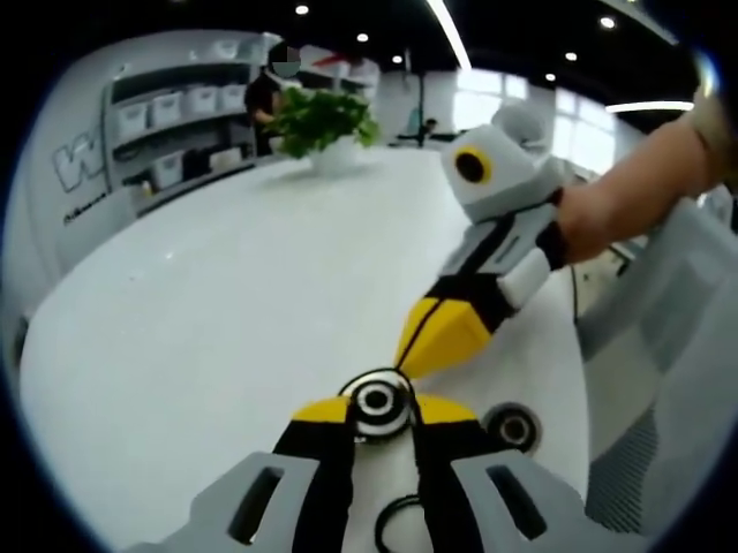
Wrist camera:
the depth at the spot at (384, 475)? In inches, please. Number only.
4.1
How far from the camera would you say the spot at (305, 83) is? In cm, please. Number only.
230.8
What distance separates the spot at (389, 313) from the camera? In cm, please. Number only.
21.2
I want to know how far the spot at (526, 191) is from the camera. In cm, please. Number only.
12.6
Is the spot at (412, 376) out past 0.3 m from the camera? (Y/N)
N
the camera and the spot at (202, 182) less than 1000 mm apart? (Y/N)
N
